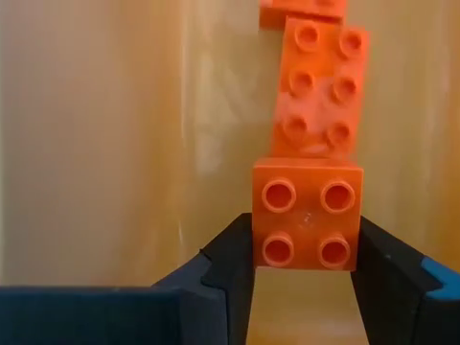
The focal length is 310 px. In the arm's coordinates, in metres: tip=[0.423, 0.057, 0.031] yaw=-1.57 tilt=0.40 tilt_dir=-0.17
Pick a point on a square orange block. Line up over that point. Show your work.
Square orange block: pixel (309, 215)
Where the gripper would land: (304, 229)
Gap right in the image ≈ -0.002 m
Gap up in the image ≈ 0.007 m
Image right, in the arm's axes = (cos(yaw), sin(yaw)) = (cos(-1.57), sin(-1.57)) = (0.001, -1.000)
Image up, in the arm's axes = (-sin(yaw), cos(yaw)) = (1.000, 0.001)
Move = gap right * image right + gap up * image up = -0.002 * (0.001, -1.000) + 0.007 * (1.000, 0.001) = (0.007, 0.002) m
Target = tip + move = (0.423, 0.057) + (0.007, 0.002) = (0.430, 0.059) m
Length of the move = sqrt(0.007^2 + 0.002^2) = 0.007 m
Lined up before the move (within 0.02 m)? 0.007 < 0.02, so yes
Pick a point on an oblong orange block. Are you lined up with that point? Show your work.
Oblong orange block: pixel (319, 88)
Where the gripper would land: (304, 229)
Gap right in the image ≈ 0.004 m
Gap up in the image ≈ 0.047 m
Image right, in the arm's axes = (cos(yaw), sin(yaw)) = (cos(-1.57), sin(-1.57)) = (0.001, -1.000)
Image up, in the arm's axes = (-sin(yaw), cos(yaw)) = (1.000, 0.001)
Move = gap right * image right + gap up * image up = 0.004 * (0.001, -1.000) + 0.047 * (1.000, 0.001) = (0.047, -0.004) m
Target = tip + move = (0.423, 0.057) + (0.047, -0.004) = (0.470, 0.053) m
Length of the move = sqrt(0.047^2 + (-0.004)^2) = 0.047 m
Lined up (within 0.02 m)? 0.047 >= 0.02, so no
